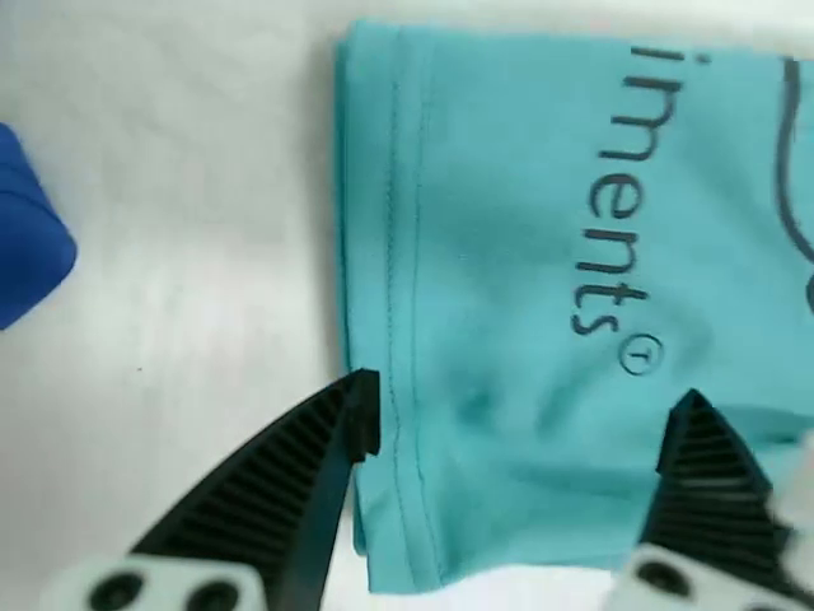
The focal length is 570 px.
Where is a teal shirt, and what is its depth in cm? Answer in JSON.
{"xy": [509, 253], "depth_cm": 14.9}
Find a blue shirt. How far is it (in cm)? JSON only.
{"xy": [26, 253], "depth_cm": 12.7}
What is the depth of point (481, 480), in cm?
17.4
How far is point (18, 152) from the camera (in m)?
0.13
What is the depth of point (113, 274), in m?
0.15
